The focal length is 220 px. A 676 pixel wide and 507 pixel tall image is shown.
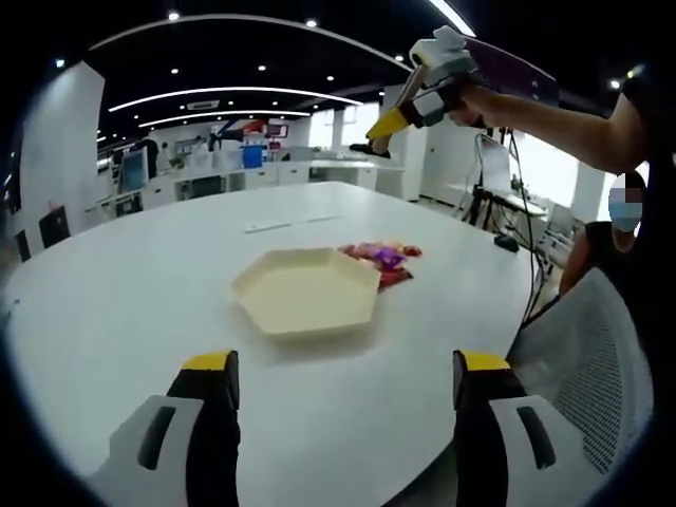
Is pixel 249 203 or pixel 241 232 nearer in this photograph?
pixel 241 232

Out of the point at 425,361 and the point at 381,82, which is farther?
the point at 381,82

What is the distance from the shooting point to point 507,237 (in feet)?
1.957

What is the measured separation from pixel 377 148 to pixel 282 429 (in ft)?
1.015

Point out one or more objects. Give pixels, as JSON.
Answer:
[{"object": "windows", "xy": [549, 169]}]

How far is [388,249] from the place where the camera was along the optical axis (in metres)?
0.416

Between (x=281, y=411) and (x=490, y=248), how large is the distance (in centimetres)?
64.8

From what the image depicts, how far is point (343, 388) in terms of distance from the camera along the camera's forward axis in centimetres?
19.2

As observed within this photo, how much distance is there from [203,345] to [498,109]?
1.534 ft

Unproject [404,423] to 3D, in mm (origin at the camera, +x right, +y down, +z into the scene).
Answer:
(53, 150, 156)

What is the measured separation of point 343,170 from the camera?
300.6 cm

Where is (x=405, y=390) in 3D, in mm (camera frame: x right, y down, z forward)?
(60, 134, 190)

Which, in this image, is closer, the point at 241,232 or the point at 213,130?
the point at 241,232

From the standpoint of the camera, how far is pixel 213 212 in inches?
26.32

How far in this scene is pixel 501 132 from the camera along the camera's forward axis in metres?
1.203

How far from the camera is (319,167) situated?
101.07 inches

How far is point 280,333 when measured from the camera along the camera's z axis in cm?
21.6

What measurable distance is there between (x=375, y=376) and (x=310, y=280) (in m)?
0.188
